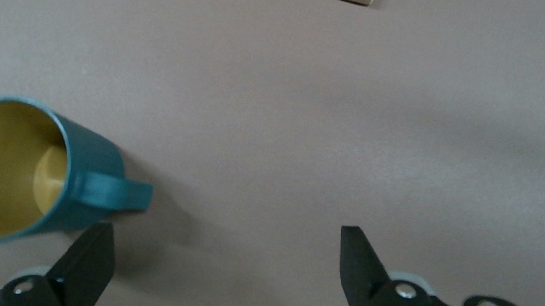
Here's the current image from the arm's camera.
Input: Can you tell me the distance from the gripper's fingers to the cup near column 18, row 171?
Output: Approx. 20.2 cm.
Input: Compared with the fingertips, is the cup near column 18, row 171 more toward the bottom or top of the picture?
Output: Top.
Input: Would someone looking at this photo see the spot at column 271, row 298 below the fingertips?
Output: Yes.
